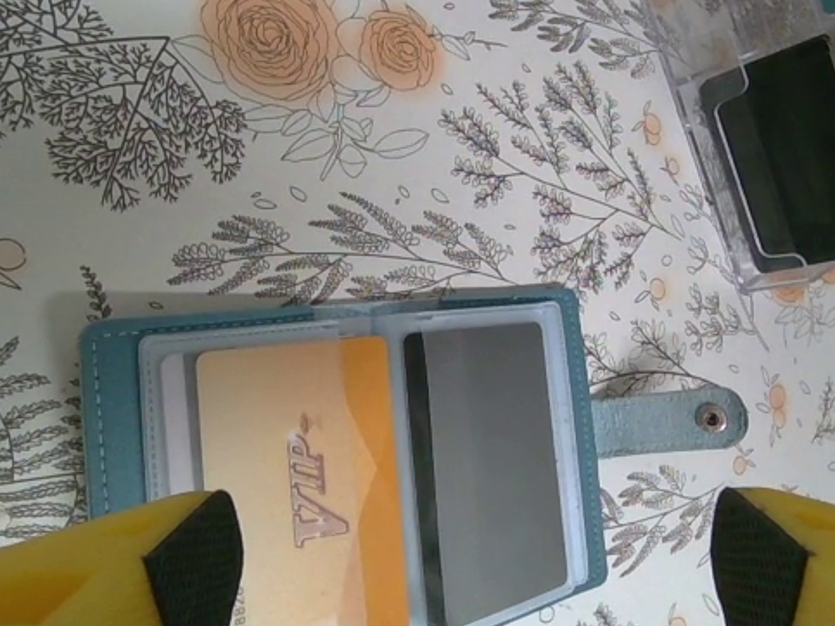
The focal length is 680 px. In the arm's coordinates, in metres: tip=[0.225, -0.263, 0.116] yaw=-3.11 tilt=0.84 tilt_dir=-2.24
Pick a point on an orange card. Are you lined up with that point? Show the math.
Orange card: pixel (296, 419)
Spot straight below the gripper: (263, 461)
Offset right in the picture ≈ 0.008 m
Offset up in the picture ≈ 0.010 m
Picture right, in the arm's axes = (cos(yaw), sin(yaw)) = (cos(-3.11), sin(-3.11)) = (-1.000, -0.032)
Picture up, in the arm's axes = (-sin(yaw), cos(yaw)) = (0.032, -1.000)
Move = offset right · picture right + offset up · picture up = 0.008 · (-1.000, -0.032) + 0.010 · (0.032, -1.000) = (-0.008, -0.010) m
Target = tip + move = (0.225, -0.263) + (-0.008, -0.010) = (0.217, -0.273) m
Distance to move = √((-0.008)² + (-0.010)²) = 0.013 m
Lined up (within 0.02 m)? 0.013 < 0.02, so yes
